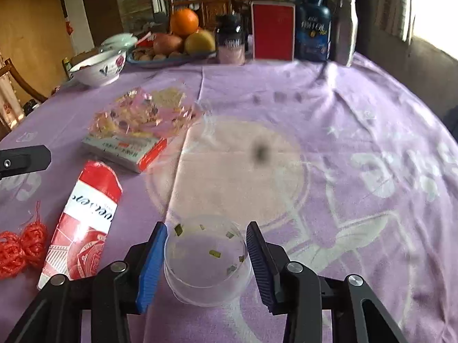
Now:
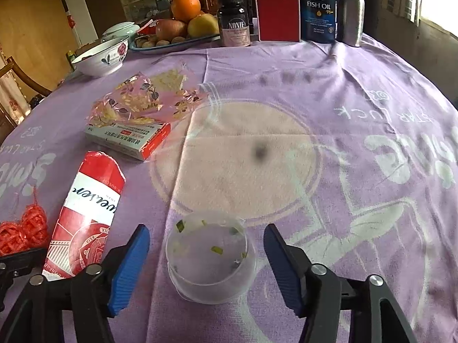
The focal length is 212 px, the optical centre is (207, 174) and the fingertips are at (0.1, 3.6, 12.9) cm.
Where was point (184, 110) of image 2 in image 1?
[181, 126]
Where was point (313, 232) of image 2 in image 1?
[300, 243]
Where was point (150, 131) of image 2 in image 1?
[148, 144]
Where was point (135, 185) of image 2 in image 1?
[132, 196]
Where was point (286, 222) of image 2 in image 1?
[276, 234]
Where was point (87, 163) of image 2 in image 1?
[86, 172]
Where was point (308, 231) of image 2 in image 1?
[296, 241]
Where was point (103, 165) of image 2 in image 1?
[101, 175]
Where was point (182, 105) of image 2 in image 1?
[179, 121]
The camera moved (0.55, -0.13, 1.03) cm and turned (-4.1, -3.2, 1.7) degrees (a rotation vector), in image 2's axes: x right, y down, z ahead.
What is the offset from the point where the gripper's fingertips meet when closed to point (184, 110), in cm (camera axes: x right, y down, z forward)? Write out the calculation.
In image 1: (181, 126)
Lens distortion: small
Corrected for the turn = (181, 126) rotated by (4.1, 3.2, -1.7) degrees = (191, 111)
Shift in x = 191 - 184 = 7 px, too small to triangulate
Depth ≈ 19.1 cm
Right of the camera ≈ -2.1 cm
Down from the camera ≈ -6.0 cm
Offset = (right, down, depth) - fingertips = (-2.1, -6.0, 19.1) - (0.1, 3.6, 12.9) = (-2.2, -9.6, 6.2) cm
Would the fingertips close on that exact spot? no
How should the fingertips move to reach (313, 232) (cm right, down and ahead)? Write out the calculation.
In image 1: (300, 243)
Lens distortion: too large to triangulate
Depth ≈ 12.7 cm
Right of the camera ≈ 7.1 cm
Down from the camera ≈ 4.0 cm
Offset = (right, down, depth) - fingertips = (7.1, 4.0, 12.7) - (0.1, 3.6, 12.9) = (7.0, 0.4, -0.2) cm
Would the fingertips close on that exact spot? no
